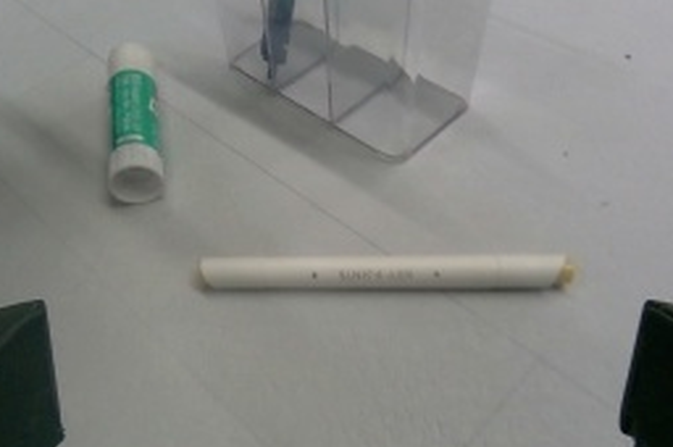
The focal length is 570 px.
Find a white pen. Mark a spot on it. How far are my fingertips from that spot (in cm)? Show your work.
Where the fingertips would meet: pixel (330, 319), depth ≈ 11.2 cm
White pen: pixel (385, 274), depth ≈ 22.3 cm
Forward = object depth - fingertip depth = 22.3 - 11.2 = 11.1 cm
Right of the fingertips ≈ 3.0 cm
Down from the fingertips ≈ -1.1 cm
Distance = sqrt(forward^2 + right^2 + down^2) = sqrt(11.1^2 + 3.0^2 + (-1.1)^2) = 11.6 cm
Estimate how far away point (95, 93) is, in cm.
32.3
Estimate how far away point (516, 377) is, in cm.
20.3
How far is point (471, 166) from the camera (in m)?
0.262
